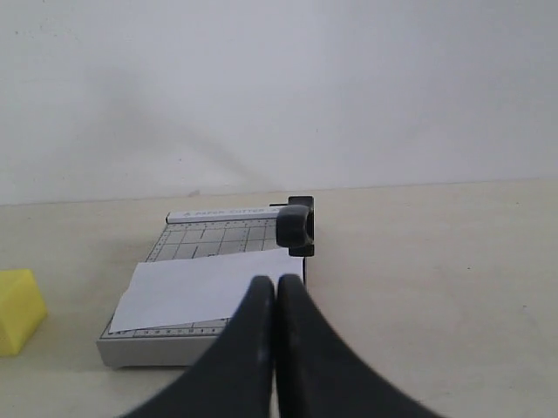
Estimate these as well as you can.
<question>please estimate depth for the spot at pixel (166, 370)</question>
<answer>390mm from the camera.</answer>
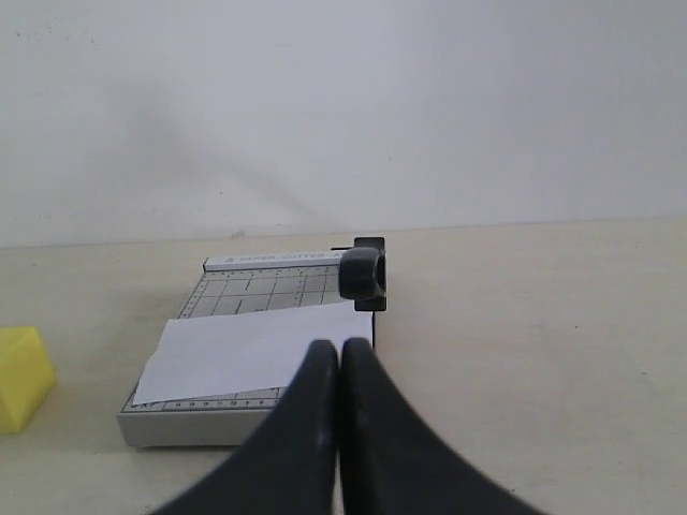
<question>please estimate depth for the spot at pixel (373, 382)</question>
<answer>95mm from the camera.</answer>
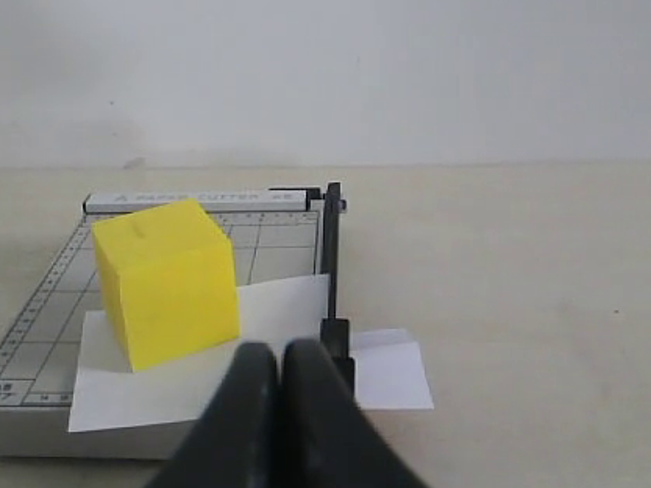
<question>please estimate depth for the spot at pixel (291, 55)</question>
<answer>647mm from the camera.</answer>
